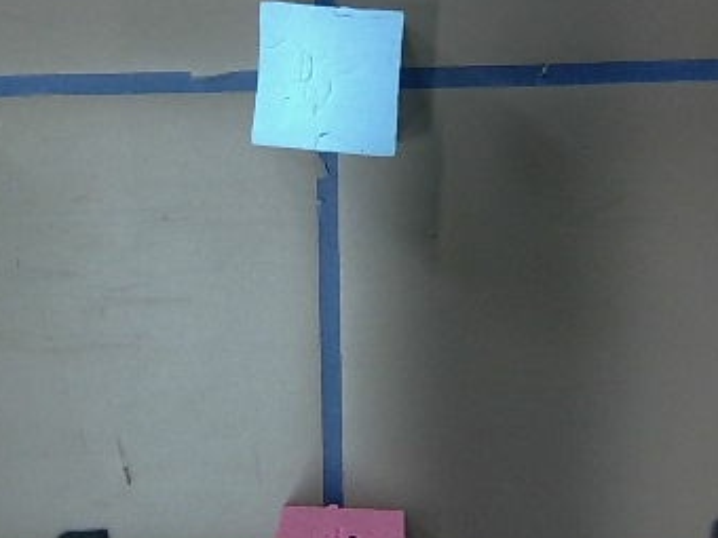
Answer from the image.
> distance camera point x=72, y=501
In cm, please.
49.5 cm
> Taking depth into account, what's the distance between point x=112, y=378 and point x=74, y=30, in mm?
169 mm
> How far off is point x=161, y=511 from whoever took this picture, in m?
0.495 m
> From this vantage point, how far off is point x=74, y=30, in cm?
44.7 cm
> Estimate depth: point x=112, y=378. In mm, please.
481 mm
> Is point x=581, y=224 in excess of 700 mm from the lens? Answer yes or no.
No
